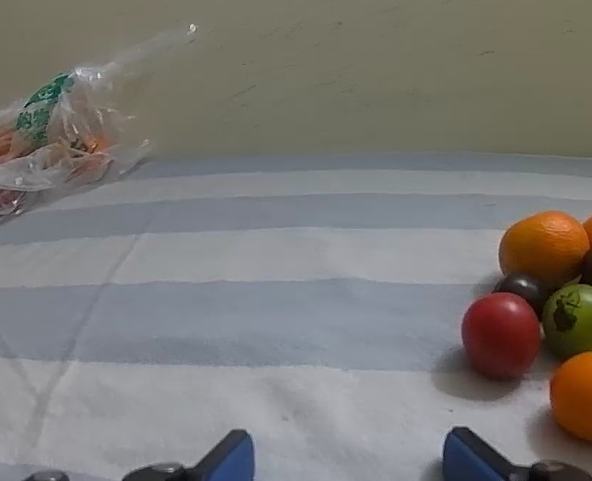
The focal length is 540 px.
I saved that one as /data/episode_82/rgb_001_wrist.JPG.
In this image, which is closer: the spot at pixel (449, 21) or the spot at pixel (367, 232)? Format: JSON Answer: {"estimate": "spot at pixel (367, 232)"}
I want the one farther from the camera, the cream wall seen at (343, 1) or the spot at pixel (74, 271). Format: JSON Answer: {"estimate": "cream wall seen at (343, 1)"}
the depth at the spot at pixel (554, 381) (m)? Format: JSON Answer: {"estimate_m": 0.153}
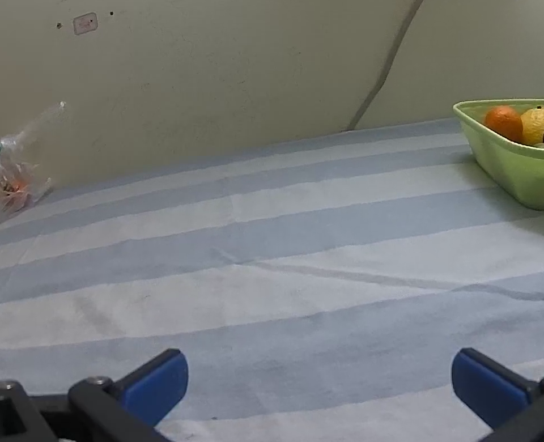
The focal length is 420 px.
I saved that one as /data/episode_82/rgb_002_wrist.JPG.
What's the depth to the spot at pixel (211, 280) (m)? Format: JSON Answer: {"estimate_m": 0.270}
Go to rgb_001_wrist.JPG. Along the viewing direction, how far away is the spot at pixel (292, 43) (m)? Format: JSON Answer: {"estimate_m": 0.437}
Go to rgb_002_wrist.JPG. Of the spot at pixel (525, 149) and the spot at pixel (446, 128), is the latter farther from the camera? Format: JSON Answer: {"estimate": true}
